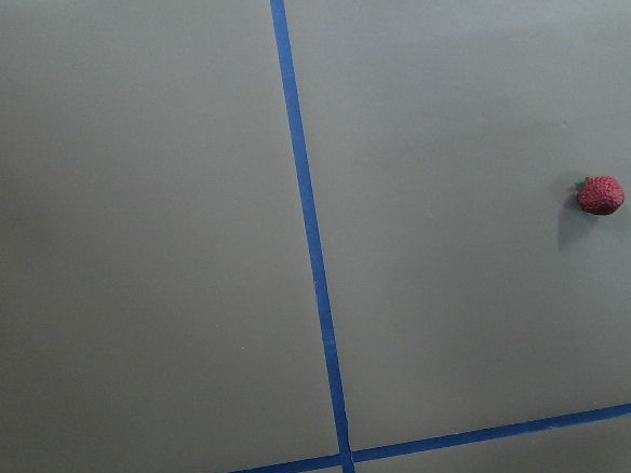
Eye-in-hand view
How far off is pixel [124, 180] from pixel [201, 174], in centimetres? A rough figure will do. 6
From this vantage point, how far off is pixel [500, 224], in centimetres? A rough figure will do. 39
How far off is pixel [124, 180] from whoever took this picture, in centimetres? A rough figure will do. 38
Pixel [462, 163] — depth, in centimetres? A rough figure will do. 39
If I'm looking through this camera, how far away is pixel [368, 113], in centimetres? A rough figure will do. 38
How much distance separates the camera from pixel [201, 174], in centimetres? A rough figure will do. 38
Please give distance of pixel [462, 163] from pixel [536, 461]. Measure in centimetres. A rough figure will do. 25
